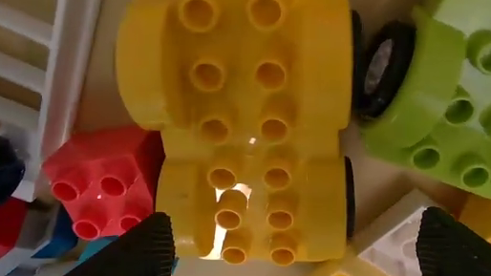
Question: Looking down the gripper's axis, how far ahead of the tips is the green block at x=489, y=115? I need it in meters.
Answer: 0.017 m

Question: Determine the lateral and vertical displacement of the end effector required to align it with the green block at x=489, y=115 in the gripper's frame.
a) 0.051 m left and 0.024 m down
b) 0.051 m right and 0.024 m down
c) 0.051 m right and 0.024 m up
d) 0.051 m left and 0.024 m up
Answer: c

